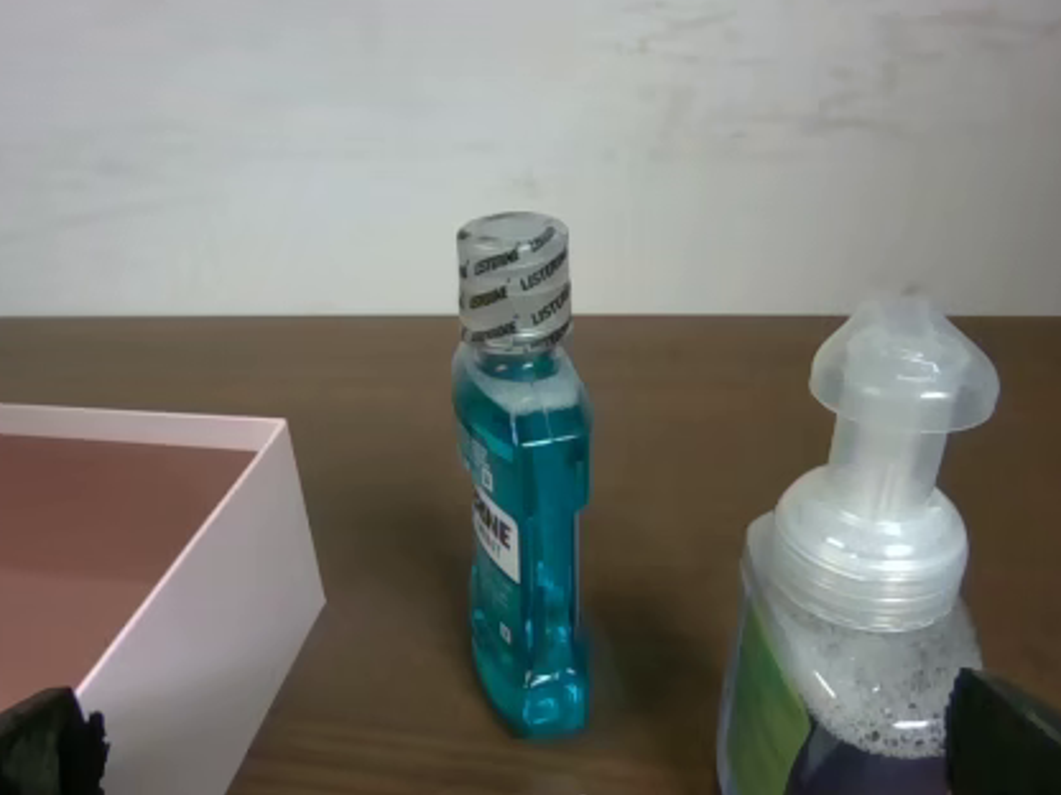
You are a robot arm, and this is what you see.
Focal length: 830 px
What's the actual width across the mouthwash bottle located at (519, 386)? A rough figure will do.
4cm
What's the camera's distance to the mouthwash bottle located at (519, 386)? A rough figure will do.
23cm
